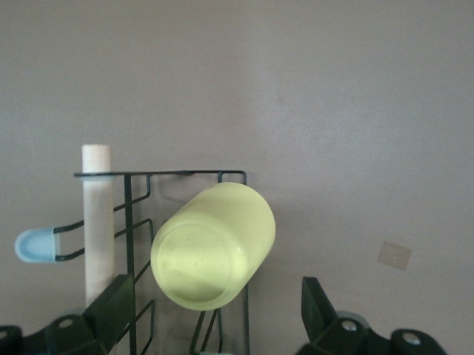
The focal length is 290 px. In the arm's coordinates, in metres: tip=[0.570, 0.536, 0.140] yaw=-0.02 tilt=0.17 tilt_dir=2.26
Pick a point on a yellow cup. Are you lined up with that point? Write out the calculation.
Yellow cup: at (209, 248)
Spot straight below the gripper: (220, 282)
Offset right in the image ≈ -0.001 m
Offset up in the image ≈ 0.026 m
Image right, in the arm's axes = (cos(yaw), sin(yaw)) = (cos(-0.02), sin(-0.02)) = (1.000, -0.020)
Image up, in the arm's axes = (-sin(yaw), cos(yaw)) = (0.020, 1.000)
Move = offset right × image right + offset up × image up = -0.001 × (1.000, -0.020) + 0.026 × (0.020, 1.000) = (0.000, 0.026) m
Target = tip + move = (0.570, 0.536) + (0.000, 0.026) = (0.570, 0.562) m
Length of the move = √(0.000² + 0.026²) = 0.026 m
Lined up (within 0.02 m)? 0.026 ≥ 0.02, so no
